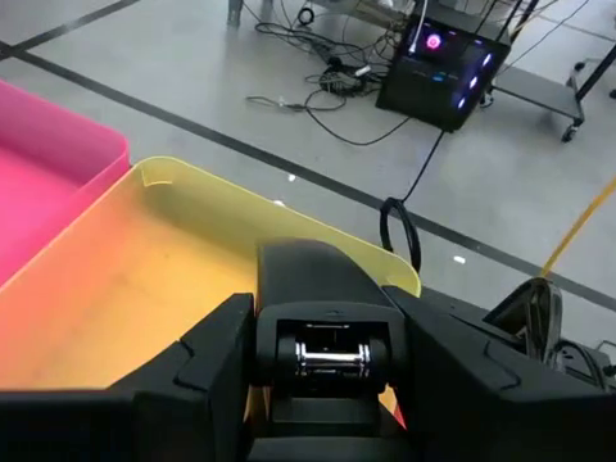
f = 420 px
Please give distance of point x=335, y=75 from the yellow bin at pixel x=121, y=308. Answer in m. Digits only. -> 2.38
Is the yellow bin at pixel x=121, y=308 or is point x=560, y=45 the farther one from the camera? -> point x=560, y=45
Along the viewing direction, how far away is point x=612, y=231, in m? Digits only. -> 2.11
